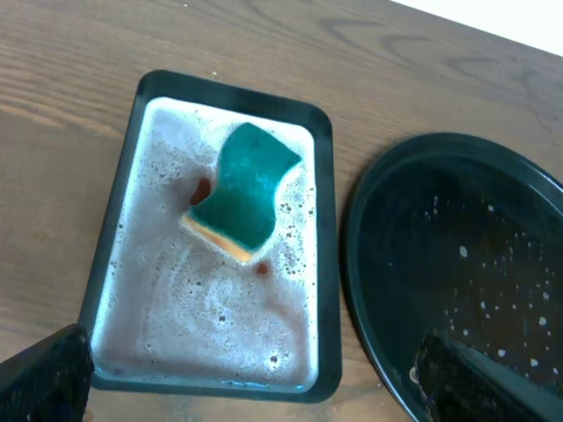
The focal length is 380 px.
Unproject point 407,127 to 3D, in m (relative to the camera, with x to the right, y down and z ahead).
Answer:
(0.154, -0.103, 0.478)

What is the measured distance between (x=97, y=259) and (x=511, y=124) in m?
0.556

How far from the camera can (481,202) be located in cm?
45.7

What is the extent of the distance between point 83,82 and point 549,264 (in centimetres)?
53.6

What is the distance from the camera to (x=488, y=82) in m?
0.578

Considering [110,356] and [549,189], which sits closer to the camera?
[110,356]

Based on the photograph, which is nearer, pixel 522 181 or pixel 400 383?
pixel 400 383

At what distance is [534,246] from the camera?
455 mm

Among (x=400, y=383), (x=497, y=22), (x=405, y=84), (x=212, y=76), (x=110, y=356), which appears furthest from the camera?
(x=497, y=22)

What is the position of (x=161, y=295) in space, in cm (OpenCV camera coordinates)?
(-9.3, 6.6, 28.8)

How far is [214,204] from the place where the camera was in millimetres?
312

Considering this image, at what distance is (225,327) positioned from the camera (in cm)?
29.4

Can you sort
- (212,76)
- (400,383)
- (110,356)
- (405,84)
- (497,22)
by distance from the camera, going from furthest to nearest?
(497,22), (405,84), (212,76), (400,383), (110,356)

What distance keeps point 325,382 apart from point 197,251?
0.146 m

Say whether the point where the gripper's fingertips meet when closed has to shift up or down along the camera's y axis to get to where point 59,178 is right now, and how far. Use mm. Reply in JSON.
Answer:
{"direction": "up", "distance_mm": 61}

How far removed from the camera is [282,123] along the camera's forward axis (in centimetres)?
39.2

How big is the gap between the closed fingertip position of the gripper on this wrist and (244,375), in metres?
0.211

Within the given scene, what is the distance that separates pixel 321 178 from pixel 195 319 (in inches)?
7.08

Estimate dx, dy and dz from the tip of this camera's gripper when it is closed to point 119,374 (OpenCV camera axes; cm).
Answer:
(-10.6, 8.0, 16.2)

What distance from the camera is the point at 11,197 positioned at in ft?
0.948

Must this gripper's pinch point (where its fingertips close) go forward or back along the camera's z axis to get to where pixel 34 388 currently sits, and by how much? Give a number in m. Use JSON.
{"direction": "back", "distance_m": 0.026}

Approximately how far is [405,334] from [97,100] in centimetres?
36.1

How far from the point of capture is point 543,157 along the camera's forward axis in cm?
54.1

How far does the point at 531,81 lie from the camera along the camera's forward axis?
0.618 metres

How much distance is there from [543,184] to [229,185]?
403mm

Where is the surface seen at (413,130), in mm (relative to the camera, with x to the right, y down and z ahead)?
(161, -99, 478)

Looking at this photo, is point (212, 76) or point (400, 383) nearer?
point (400, 383)
